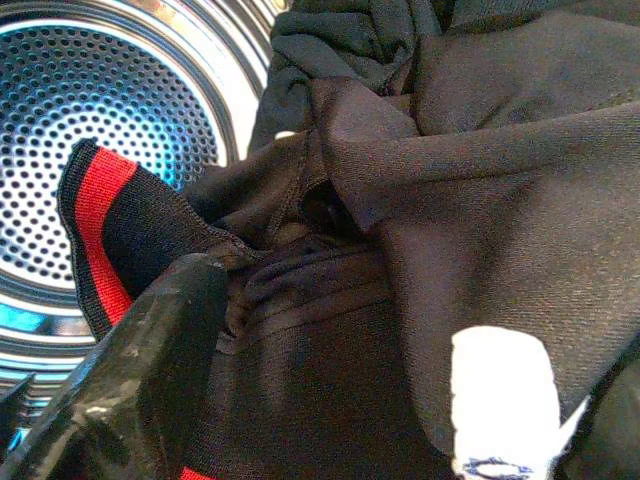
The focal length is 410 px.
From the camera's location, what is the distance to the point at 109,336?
0.061m

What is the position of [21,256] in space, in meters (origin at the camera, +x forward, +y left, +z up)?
(0.485, 0.363, -0.024)

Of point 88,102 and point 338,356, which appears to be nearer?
point 338,356

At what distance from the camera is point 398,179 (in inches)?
4.04

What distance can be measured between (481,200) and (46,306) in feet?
1.794

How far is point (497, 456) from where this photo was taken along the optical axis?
62mm

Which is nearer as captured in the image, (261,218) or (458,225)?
(458,225)

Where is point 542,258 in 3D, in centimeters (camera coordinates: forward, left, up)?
(7.7, -4.1, -0.4)

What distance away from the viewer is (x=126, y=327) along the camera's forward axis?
6.3cm

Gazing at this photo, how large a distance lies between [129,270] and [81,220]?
2.0cm

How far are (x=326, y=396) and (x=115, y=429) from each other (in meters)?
0.063

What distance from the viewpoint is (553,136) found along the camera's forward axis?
8.4 centimetres

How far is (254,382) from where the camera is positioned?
0.114 m

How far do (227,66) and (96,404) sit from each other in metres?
0.568

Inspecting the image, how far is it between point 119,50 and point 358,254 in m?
0.523

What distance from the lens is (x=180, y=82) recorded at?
54.6 cm

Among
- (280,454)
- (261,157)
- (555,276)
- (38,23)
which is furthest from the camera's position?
(38,23)

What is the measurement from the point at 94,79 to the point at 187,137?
12.7cm

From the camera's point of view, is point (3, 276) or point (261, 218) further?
point (3, 276)

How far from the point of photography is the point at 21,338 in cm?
46.6

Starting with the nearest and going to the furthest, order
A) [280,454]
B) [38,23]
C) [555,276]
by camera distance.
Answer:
[555,276] → [280,454] → [38,23]

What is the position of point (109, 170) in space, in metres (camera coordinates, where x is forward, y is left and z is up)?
(0.109, 0.057, 0.018)

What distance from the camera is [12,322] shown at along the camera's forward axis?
46.8cm
